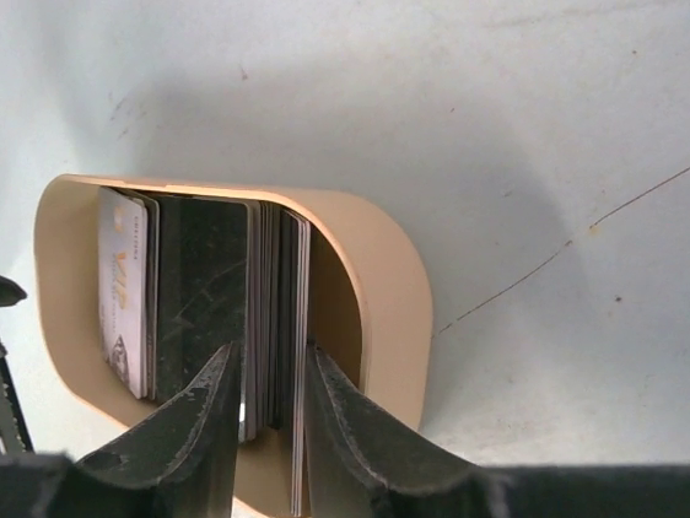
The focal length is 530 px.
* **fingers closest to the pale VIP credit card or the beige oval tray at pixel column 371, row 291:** The beige oval tray.
